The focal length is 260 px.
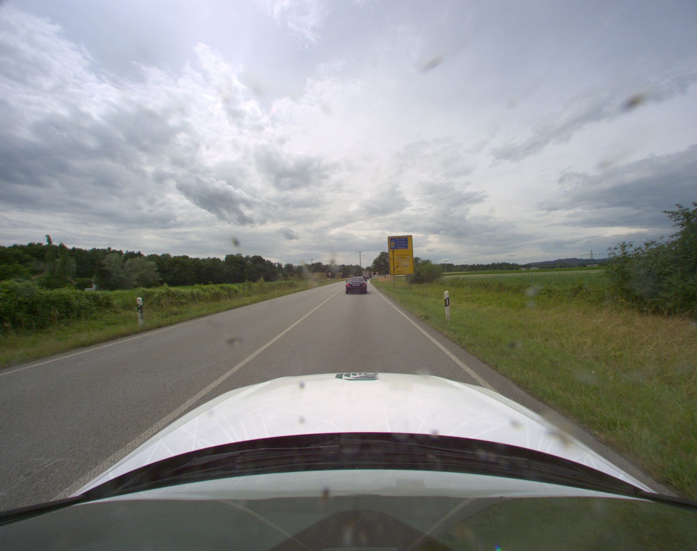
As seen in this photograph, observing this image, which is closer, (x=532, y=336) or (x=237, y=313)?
(x=532, y=336)

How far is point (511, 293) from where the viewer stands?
16.3m

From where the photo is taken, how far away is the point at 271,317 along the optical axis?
1014 centimetres

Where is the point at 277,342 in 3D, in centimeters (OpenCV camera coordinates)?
(-179, 160, 615)

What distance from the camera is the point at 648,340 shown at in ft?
19.6

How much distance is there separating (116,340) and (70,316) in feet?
19.0

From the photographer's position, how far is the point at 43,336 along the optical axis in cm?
815

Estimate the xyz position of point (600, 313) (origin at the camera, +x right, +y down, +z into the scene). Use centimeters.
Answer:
(913, 142, 964)

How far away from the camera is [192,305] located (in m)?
16.0

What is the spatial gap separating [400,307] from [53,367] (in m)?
10.8

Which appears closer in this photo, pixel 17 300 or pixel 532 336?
pixel 532 336

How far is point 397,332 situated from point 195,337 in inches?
212

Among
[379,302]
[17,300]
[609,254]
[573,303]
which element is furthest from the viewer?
[379,302]

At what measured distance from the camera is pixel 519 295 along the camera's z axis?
15175 mm

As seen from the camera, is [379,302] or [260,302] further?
[260,302]

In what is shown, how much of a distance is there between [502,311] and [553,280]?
2296 centimetres

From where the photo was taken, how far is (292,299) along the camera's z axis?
60.4 feet

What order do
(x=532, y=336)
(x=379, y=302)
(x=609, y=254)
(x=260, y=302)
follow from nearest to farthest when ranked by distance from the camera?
(x=532, y=336) → (x=609, y=254) → (x=379, y=302) → (x=260, y=302)

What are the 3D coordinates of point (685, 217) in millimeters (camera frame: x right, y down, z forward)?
(9683, -1624, 7593)

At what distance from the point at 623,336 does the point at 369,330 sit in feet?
19.1

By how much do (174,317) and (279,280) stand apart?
27373 mm

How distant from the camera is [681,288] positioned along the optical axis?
7423 mm

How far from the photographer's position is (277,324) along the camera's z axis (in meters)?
8.45
